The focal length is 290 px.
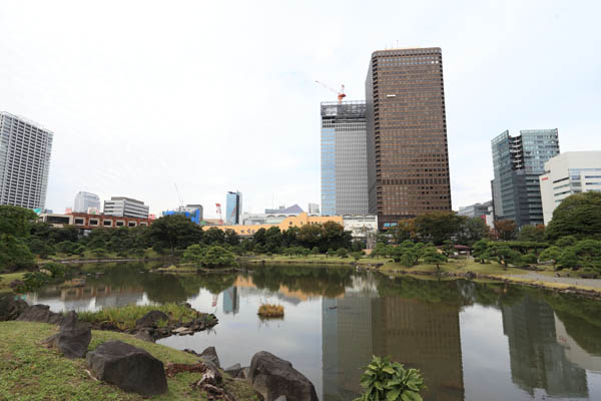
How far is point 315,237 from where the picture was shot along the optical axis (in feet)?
233

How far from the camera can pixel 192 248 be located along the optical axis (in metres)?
43.7

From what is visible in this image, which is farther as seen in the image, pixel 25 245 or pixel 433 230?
pixel 433 230

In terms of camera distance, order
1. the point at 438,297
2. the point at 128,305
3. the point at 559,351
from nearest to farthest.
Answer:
1. the point at 559,351
2. the point at 128,305
3. the point at 438,297

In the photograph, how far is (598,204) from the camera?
4172 cm

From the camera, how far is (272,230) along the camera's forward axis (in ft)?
238

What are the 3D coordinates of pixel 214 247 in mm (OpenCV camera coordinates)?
(-12572, 6838, 43125)

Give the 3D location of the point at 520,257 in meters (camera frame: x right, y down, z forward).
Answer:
(26.57, 6.84, 35.50)

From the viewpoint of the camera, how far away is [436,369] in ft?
36.9

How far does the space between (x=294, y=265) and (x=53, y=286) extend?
35.8 m

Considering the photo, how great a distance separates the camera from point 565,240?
114 feet

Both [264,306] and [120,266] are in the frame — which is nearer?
[264,306]

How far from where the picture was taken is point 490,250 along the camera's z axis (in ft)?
122

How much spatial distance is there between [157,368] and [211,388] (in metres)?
1.57

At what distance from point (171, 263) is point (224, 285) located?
87.0 feet

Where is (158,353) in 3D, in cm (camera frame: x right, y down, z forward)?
(-430, 463, 891)

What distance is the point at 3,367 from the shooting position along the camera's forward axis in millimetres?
5715

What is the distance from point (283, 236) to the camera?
7256cm

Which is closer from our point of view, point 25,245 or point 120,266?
point 25,245

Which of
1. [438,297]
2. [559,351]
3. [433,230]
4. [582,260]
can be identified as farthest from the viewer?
[433,230]

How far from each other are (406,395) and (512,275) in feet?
125

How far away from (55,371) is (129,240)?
64550mm

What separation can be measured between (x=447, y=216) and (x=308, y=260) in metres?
34.5
